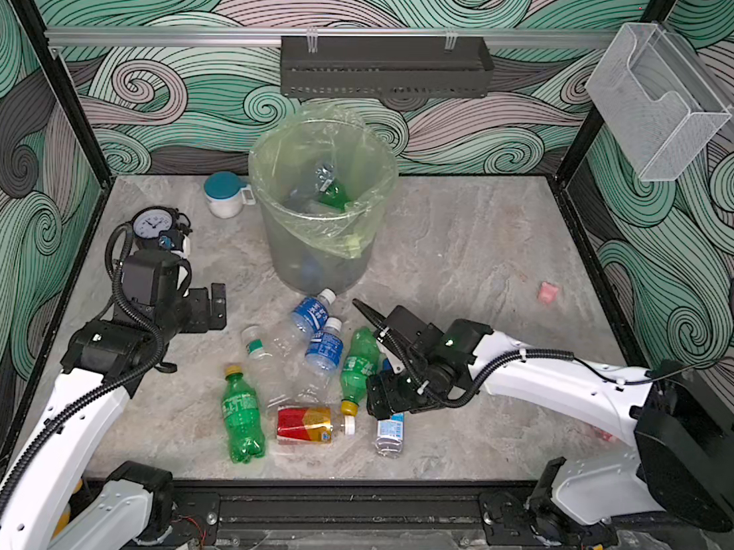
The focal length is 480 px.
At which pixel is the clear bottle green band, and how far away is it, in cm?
(271, 375), 89.4 cm
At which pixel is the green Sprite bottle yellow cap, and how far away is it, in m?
(244, 432), 0.784 m
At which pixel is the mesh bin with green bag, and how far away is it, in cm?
(327, 251), 84.5 cm
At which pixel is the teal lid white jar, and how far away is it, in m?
(226, 195), 1.093 m
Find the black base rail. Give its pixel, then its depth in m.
(265, 515), 0.765 m
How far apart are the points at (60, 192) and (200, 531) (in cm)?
74.3
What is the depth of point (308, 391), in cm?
82.3
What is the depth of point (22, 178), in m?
0.94
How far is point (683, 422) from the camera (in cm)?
47.6
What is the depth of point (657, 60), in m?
0.89
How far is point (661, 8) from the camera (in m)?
0.90
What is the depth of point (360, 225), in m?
0.82
